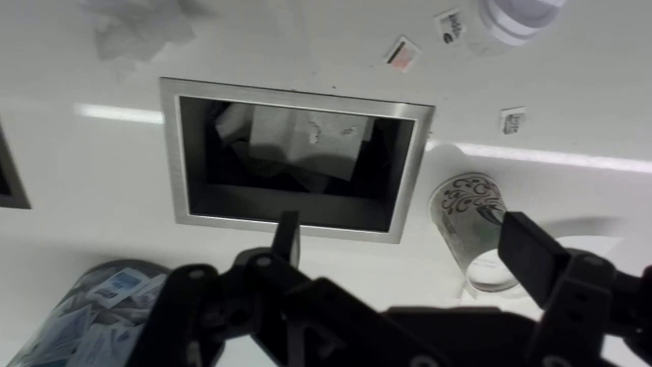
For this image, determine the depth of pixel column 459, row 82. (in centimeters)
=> 37.7cm
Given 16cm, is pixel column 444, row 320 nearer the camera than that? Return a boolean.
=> true
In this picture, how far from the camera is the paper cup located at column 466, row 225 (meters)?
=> 0.379m
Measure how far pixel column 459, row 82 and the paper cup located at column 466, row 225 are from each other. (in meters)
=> 0.144m
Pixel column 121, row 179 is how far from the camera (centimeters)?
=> 45.2cm
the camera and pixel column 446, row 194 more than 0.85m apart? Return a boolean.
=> false
